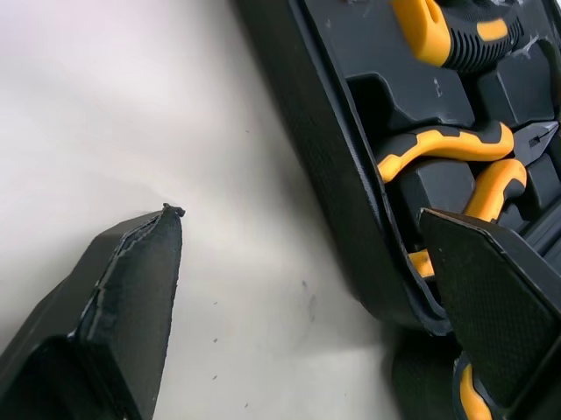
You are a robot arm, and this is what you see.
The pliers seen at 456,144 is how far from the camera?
127 mm.
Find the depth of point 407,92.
123 mm.
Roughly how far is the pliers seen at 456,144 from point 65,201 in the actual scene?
128 mm.
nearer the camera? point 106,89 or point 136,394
Point 136,394.
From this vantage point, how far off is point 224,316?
100 mm.
